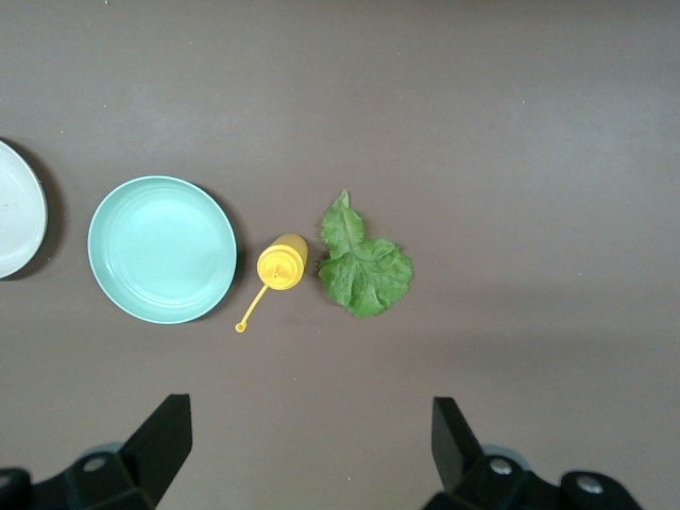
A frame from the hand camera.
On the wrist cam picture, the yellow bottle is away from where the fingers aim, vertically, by 0.025 meters up.
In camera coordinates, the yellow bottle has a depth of 0.412 meters.
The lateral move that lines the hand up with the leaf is 0.047 meters to the right.
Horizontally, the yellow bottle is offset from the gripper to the left.
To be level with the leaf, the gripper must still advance 0.392 meters.
